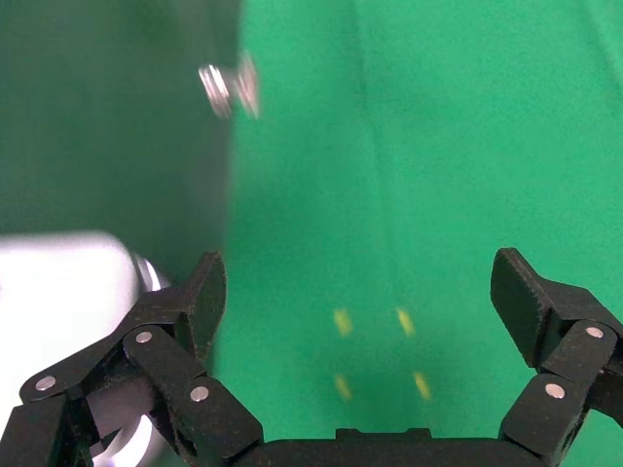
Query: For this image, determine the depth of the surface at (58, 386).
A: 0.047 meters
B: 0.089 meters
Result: B: 0.089 meters
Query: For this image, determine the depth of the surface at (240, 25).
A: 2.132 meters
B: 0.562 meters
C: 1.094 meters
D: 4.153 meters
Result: B: 0.562 meters
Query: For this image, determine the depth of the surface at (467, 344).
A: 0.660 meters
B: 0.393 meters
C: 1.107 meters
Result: B: 0.393 meters
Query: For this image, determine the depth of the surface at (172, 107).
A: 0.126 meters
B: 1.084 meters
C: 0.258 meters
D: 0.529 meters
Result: D: 0.529 meters
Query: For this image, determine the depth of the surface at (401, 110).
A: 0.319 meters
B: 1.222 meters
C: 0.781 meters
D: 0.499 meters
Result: D: 0.499 meters
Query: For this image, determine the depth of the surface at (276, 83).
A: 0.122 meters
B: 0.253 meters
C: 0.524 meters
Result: C: 0.524 meters
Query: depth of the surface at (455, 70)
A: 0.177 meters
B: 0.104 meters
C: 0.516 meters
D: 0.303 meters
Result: C: 0.516 meters
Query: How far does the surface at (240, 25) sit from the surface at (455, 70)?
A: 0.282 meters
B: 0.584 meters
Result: A: 0.282 meters
